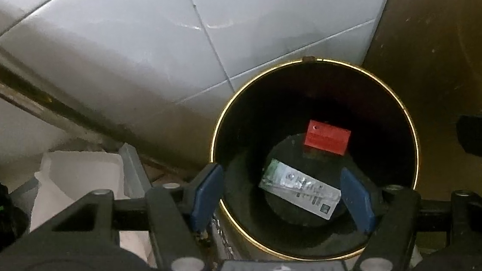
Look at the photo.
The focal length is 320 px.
the red packet end-to-end length: 6.5 cm.
width (the red packet): 4.1 cm.
nearer the camera, the black bin or the red packet: The black bin.
